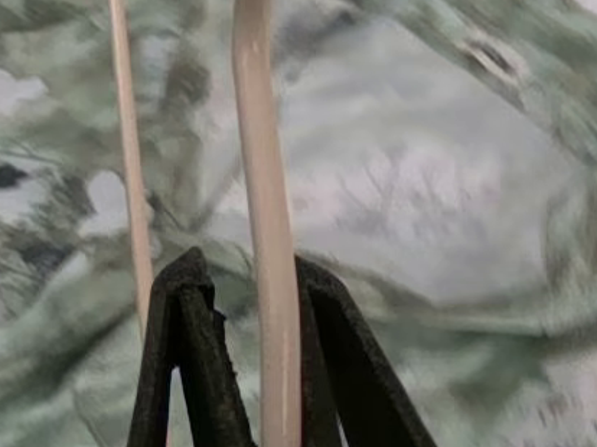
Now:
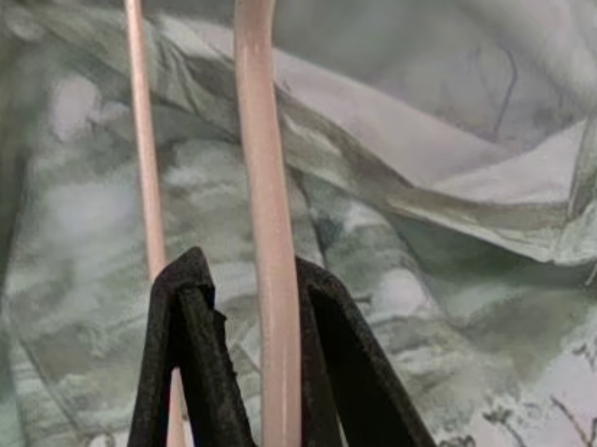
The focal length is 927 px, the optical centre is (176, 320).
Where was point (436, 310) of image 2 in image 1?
hidden
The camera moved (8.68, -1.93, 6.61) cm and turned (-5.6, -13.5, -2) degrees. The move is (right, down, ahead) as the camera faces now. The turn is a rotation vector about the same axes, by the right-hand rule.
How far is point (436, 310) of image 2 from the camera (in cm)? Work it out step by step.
Same point in image 1: hidden, so can't triangulate
Depth ~ 28.0 cm
